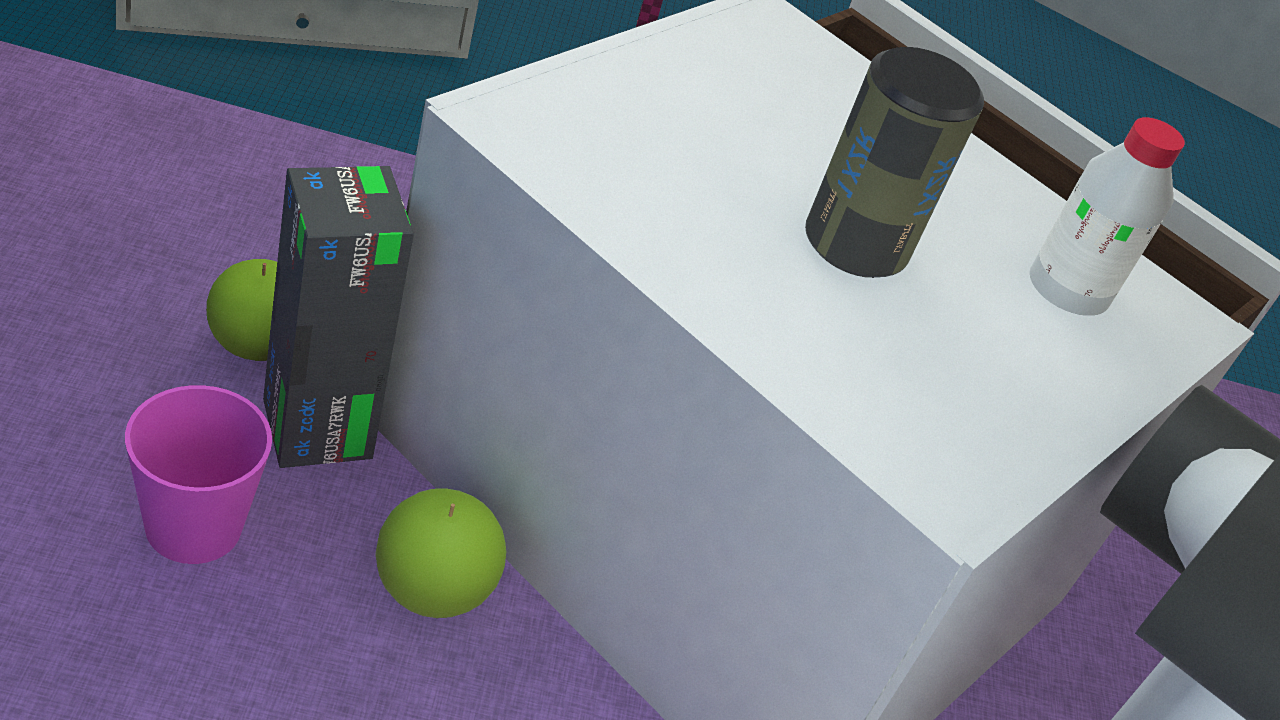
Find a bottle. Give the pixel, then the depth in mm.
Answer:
[1108, 220], 870 mm

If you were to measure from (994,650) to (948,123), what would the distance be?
1.298 feet

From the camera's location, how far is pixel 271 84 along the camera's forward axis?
2871mm

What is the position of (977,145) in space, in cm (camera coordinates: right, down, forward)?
(22.8, -14.5, 102.5)

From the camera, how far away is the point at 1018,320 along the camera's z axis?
0.90 meters

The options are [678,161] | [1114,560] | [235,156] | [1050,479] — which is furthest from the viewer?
[235,156]

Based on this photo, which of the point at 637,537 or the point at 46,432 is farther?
the point at 46,432

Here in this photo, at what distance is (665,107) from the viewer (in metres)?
0.97

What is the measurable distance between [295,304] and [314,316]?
0.01 meters

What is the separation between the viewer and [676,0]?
3.45 metres

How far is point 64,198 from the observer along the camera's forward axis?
1184 millimetres

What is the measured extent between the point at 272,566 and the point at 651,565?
25.5cm

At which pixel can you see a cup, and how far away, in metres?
[196, 455], 0.994 metres

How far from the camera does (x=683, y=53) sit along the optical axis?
1.02 meters

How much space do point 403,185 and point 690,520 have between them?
533mm

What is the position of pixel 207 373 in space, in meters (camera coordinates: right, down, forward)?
(-0.311, 0.010, 1.092)

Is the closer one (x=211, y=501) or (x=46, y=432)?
(x=211, y=501)

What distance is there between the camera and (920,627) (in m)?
0.78

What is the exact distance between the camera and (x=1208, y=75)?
3.75m
